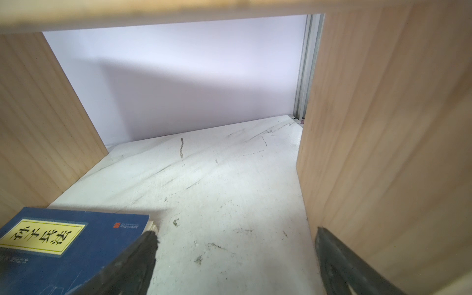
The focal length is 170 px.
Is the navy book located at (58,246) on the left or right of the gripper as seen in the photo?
left
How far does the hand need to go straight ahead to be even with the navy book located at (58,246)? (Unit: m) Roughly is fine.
0.05
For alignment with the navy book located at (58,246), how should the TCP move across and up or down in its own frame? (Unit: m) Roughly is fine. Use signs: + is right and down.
-0.18, 0.08
